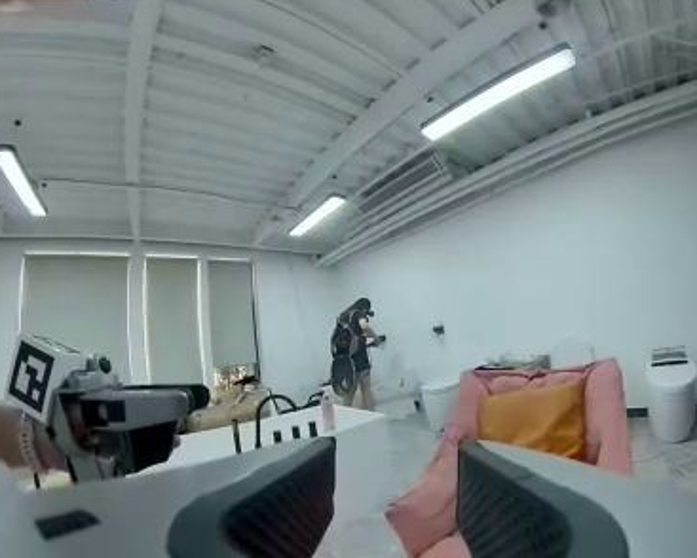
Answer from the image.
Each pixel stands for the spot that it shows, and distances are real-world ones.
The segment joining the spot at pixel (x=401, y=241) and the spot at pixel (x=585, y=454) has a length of 3.69 metres.
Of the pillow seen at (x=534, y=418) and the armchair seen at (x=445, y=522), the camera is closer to the armchair.
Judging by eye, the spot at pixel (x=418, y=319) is 3.74 metres from the camera.
